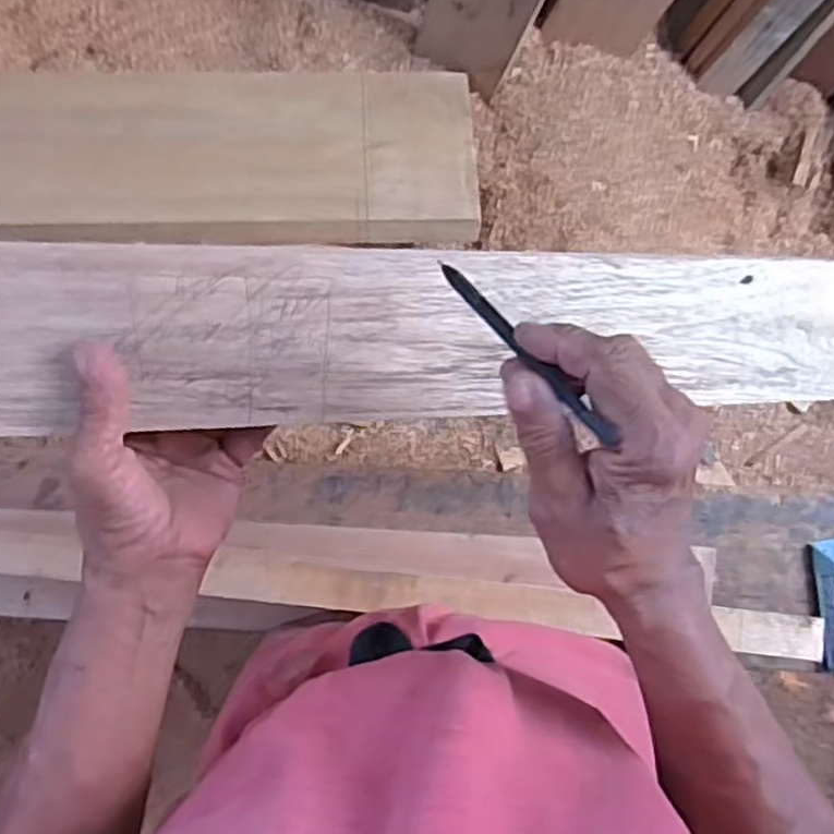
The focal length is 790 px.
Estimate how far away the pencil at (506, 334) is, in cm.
36.7
